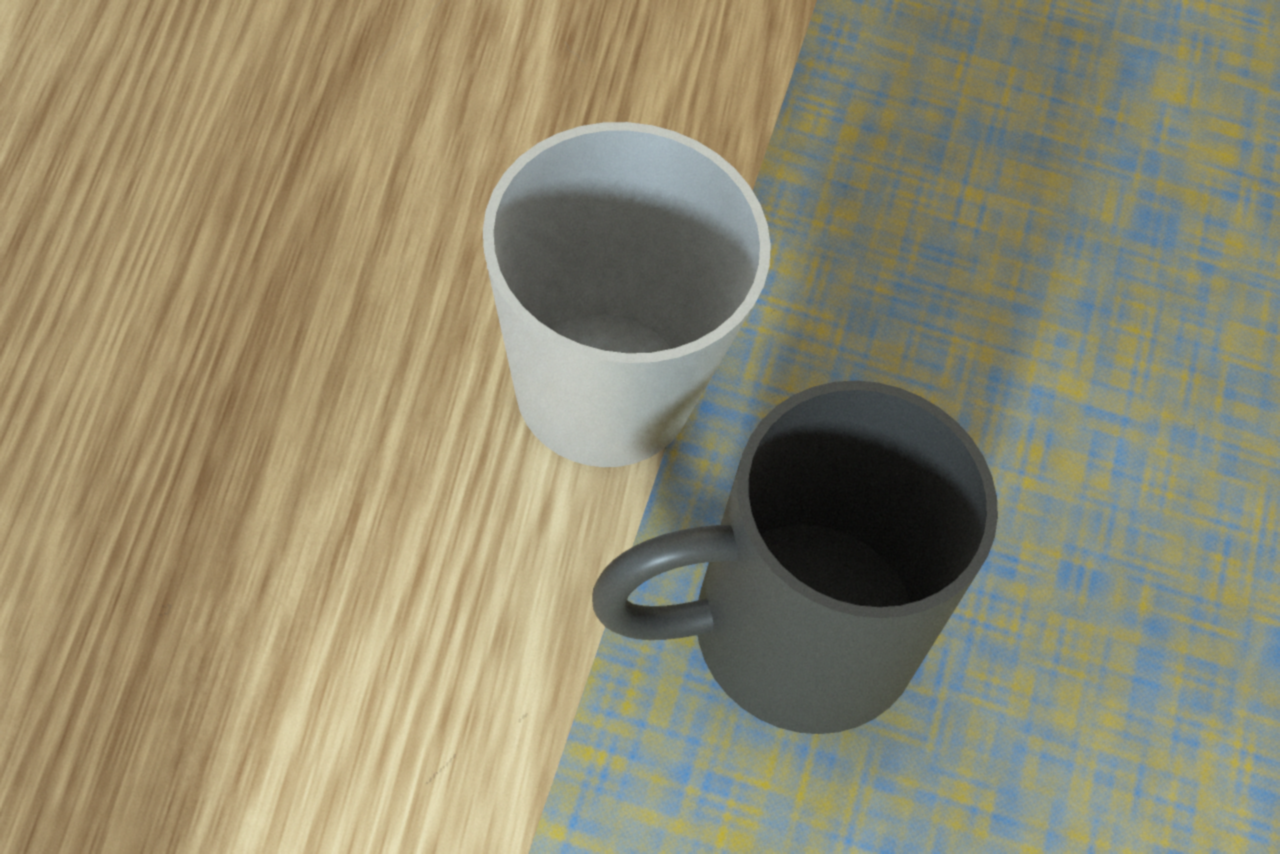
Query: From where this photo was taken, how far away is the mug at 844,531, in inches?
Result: The depth is 23.1 inches.
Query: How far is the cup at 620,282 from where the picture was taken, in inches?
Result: It's roughly 23.8 inches from the lens.
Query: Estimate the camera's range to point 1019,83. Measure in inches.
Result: About 27.0 inches from the camera.
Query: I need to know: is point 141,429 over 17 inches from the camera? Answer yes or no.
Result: yes
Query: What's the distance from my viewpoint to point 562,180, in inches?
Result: Close to 22.0 inches.
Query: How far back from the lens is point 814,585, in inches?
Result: The depth is 22.7 inches.
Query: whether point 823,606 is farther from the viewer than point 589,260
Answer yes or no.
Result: no
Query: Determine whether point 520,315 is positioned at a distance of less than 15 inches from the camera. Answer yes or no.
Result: no
